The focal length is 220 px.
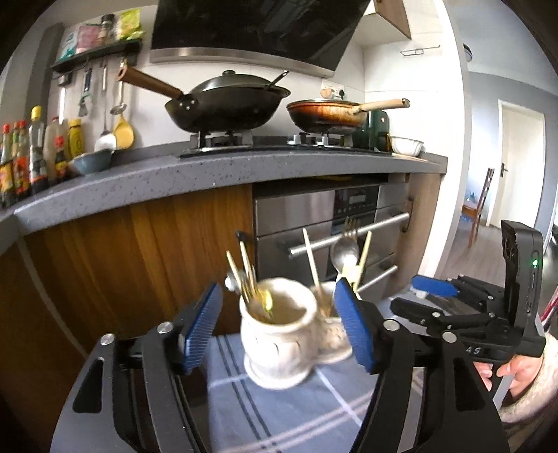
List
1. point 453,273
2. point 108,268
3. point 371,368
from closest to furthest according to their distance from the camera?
point 371,368 → point 108,268 → point 453,273

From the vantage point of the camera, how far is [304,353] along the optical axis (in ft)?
0.720

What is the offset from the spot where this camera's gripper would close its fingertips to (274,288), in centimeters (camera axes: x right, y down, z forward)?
(-0.6, 3.7, 12.8)

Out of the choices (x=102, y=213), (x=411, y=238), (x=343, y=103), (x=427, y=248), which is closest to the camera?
(x=102, y=213)

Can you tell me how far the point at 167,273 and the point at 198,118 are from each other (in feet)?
1.237

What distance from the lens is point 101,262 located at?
268 mm

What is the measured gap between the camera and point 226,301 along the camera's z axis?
43.6cm

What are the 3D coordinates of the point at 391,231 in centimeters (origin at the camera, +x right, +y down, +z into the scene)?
(40.8, 0.6, 70.4)

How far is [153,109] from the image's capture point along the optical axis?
0.630m

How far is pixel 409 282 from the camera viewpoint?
106.8 cm

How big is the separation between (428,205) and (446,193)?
0.521ft

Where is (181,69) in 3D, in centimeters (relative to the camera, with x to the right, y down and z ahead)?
(-39.4, -65.1, 62.2)

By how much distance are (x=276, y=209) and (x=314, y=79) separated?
0.933m

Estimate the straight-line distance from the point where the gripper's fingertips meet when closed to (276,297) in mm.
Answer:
137

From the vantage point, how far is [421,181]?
0.727m

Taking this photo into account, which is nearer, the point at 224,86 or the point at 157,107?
the point at 224,86

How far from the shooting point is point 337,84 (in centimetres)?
99.6

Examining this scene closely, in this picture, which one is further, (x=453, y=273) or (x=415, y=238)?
(x=453, y=273)

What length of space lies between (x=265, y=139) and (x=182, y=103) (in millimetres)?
530

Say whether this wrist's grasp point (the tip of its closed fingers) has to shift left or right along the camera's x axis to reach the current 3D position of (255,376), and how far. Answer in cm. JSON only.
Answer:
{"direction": "left", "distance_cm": 3.4}

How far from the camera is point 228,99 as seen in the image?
0.432m

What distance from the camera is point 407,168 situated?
58.0 centimetres

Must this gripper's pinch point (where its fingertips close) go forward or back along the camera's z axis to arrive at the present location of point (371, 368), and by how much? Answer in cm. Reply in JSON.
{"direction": "back", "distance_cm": 6.5}

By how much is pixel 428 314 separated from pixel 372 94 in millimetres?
1389

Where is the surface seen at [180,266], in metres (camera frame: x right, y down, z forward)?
(-0.176, 0.065, 0.354)

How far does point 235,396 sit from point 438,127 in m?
1.293

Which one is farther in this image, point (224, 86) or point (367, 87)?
point (367, 87)
